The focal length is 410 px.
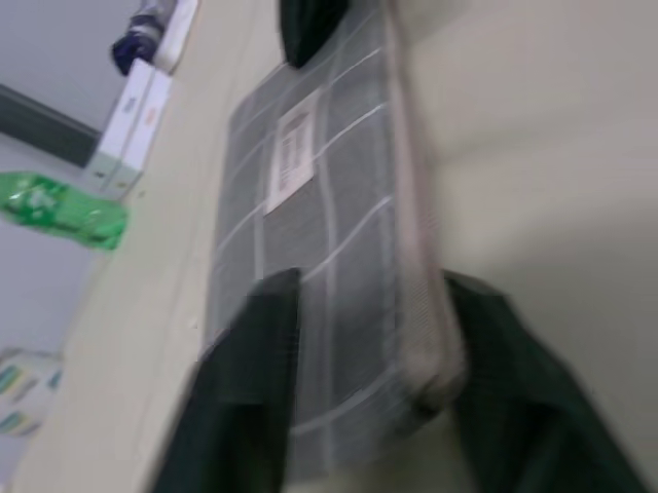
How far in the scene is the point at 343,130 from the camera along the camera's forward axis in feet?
0.468

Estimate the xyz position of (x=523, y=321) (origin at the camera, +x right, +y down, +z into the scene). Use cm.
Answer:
(3.6, 1.4, 7.6)

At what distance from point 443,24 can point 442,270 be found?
90mm

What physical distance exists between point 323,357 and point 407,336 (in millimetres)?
27

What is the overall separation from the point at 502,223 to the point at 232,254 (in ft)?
0.369

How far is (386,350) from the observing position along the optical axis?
0.266 ft

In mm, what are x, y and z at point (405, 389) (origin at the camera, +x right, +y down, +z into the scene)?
(14, 25, 73)

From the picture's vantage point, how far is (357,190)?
4.75 inches

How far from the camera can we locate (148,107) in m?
0.538

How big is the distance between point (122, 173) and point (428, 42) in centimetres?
46.9

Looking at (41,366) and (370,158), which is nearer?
(370,158)

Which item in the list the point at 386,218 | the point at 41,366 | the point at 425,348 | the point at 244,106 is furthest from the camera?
the point at 41,366

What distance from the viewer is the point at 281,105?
0.202 m

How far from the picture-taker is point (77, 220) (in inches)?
17.34

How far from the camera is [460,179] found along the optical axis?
10.2 cm

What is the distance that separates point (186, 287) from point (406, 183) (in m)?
0.182

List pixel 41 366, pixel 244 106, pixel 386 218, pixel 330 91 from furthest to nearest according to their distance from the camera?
pixel 41 366 > pixel 244 106 > pixel 330 91 > pixel 386 218

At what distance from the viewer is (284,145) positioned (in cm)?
17.5

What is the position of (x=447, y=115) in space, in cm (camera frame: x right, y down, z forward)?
(3.4, -3.7, 11.5)

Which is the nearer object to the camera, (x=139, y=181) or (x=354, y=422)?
(x=354, y=422)

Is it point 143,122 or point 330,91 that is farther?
point 143,122

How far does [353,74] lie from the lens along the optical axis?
0.518 ft

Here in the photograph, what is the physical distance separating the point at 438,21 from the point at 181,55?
577mm
